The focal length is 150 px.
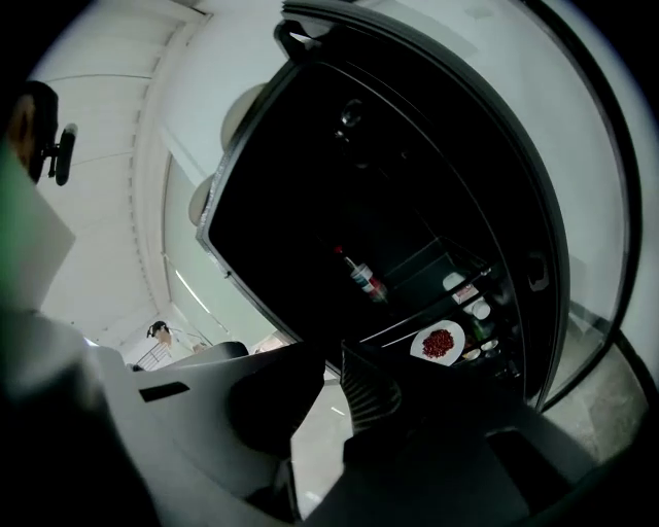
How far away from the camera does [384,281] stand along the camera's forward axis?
0.486 meters

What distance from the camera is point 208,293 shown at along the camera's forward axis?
138.7 centimetres

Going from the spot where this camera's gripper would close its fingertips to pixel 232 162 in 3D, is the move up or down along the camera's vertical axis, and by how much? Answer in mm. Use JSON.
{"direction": "up", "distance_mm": 192}

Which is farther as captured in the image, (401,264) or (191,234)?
(191,234)

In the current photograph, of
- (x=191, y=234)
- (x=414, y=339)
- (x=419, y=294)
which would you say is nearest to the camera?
(x=414, y=339)

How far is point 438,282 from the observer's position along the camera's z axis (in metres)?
0.433

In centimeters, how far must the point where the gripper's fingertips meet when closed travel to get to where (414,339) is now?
41.4

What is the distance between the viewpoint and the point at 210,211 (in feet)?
0.700

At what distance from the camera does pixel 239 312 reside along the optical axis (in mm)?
1265

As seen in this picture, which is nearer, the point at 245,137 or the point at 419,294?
the point at 245,137

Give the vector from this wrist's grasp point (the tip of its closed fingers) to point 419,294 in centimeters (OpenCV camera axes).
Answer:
(29.8, 4.9, 36.0)

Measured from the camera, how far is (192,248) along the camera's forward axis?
1172mm

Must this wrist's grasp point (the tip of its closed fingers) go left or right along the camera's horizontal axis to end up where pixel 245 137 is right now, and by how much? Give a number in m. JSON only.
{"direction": "left", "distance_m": 0.101}

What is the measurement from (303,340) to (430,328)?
1.158 ft

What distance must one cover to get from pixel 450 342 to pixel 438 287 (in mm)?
186

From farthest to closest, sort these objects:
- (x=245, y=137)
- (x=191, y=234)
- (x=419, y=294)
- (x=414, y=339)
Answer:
(x=191, y=234), (x=419, y=294), (x=414, y=339), (x=245, y=137)

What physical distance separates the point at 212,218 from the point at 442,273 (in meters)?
0.584

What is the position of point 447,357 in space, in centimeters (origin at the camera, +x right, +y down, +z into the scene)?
(26.8, 21.7, 27.7)

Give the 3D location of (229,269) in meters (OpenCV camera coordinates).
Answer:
(-0.183, 0.010, 0.251)

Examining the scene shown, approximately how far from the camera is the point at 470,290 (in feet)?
1.017

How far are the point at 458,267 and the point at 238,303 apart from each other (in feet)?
4.788

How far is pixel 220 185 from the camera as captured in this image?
0.618 ft

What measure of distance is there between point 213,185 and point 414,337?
0.582 metres

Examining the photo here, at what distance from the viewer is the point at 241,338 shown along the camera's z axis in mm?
1532

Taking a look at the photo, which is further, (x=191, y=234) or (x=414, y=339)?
(x=191, y=234)

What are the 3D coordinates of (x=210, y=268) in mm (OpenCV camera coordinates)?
(-1040, 37, 1150)

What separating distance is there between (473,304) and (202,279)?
6.378 ft
